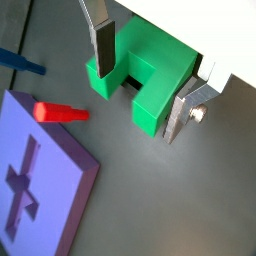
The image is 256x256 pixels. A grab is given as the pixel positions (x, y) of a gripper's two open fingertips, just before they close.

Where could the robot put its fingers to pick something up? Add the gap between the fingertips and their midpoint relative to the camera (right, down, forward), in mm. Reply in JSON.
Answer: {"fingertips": [[57, 130], [58, 94]], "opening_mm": 42, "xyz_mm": [-105, -19, 243]}

